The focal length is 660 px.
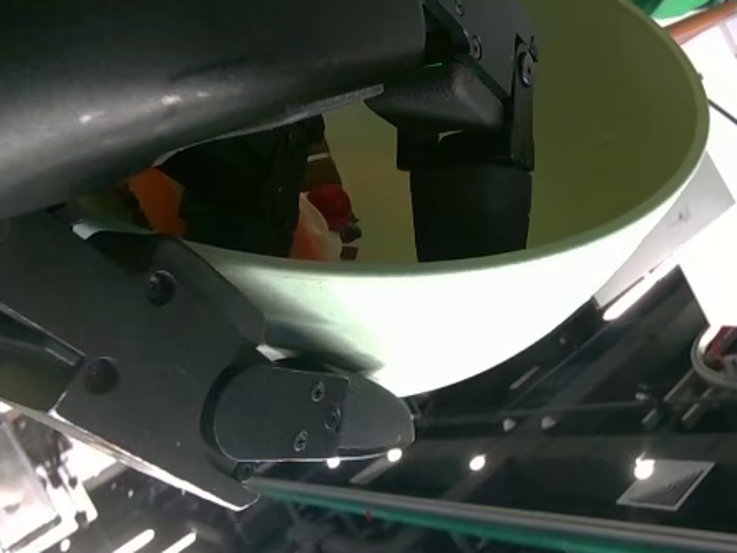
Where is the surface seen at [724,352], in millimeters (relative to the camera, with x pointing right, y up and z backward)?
(2975, -647, -5151)

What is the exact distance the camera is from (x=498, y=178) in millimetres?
138

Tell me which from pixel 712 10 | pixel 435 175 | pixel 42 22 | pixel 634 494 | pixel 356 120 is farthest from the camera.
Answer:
pixel 634 494

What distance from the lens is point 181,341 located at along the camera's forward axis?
100mm

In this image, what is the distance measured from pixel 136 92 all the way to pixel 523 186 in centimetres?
9.1

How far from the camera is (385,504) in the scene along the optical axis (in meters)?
5.996

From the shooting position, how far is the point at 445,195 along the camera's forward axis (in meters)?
0.142

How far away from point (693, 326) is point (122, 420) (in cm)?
649.2

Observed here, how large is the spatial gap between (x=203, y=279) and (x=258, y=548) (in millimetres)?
7388

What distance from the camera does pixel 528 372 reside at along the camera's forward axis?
6768mm

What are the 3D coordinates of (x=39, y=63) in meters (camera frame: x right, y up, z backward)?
(-0.032, 0.021, -0.066)

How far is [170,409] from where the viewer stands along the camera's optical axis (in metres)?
0.099

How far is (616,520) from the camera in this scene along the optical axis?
4.528m

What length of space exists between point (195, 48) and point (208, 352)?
48 mm

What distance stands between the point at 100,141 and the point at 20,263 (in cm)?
2.1

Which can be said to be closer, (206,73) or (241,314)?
(206,73)

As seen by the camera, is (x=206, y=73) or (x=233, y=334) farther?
(x=233, y=334)

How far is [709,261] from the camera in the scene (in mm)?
2051

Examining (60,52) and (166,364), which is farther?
(166,364)

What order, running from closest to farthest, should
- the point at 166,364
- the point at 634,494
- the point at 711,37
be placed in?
the point at 166,364
the point at 711,37
the point at 634,494

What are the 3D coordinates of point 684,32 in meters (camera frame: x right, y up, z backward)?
(0.491, 0.379, -0.940)

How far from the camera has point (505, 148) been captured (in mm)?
133

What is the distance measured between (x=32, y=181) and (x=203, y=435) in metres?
0.047
